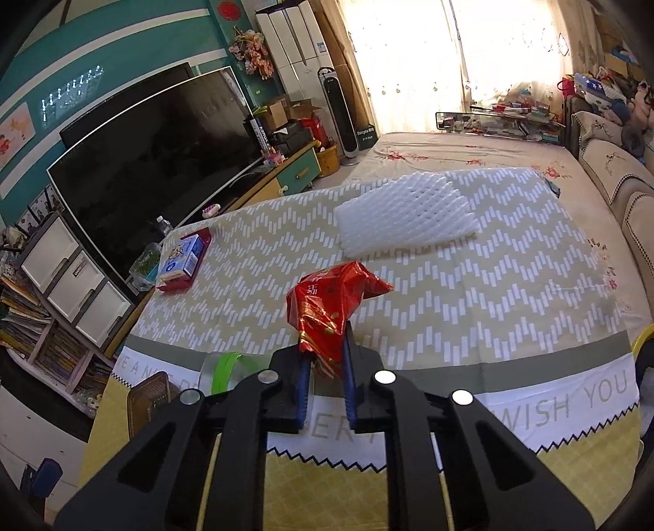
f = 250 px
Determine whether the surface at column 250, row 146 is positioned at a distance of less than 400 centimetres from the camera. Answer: Yes
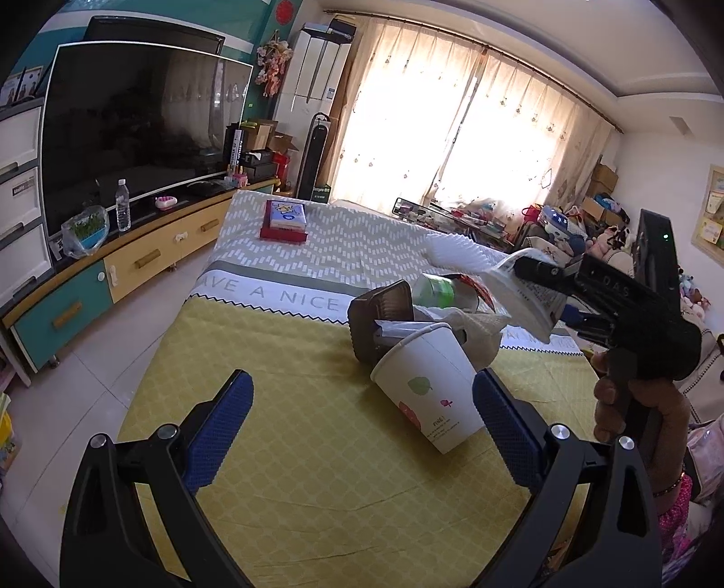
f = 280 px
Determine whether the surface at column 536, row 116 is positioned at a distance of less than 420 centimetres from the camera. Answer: Yes
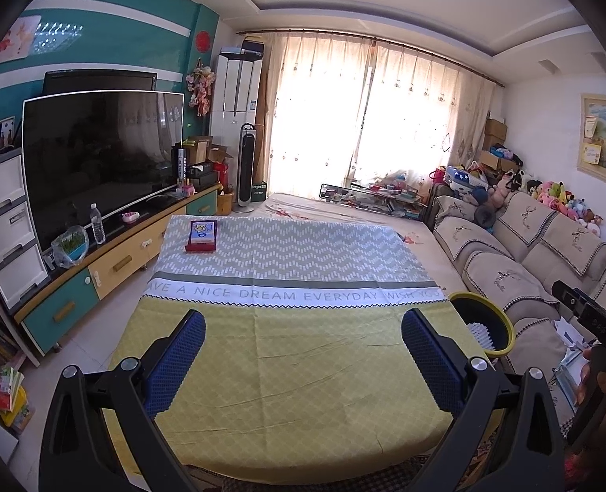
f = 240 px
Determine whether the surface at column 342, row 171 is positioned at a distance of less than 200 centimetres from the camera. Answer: No
